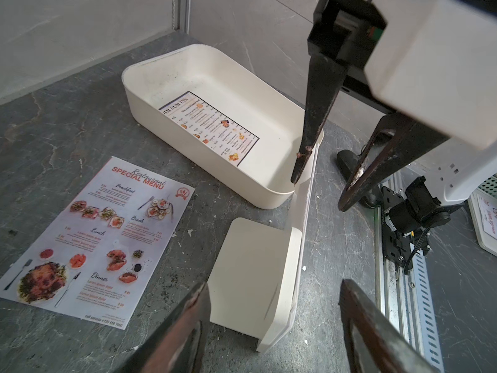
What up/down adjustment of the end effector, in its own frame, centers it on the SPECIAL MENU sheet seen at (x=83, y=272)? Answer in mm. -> Down: 129mm.
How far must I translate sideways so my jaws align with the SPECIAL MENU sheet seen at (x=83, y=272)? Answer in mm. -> Left: 236mm.
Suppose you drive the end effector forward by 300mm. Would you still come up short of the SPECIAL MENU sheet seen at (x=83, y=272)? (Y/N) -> N.
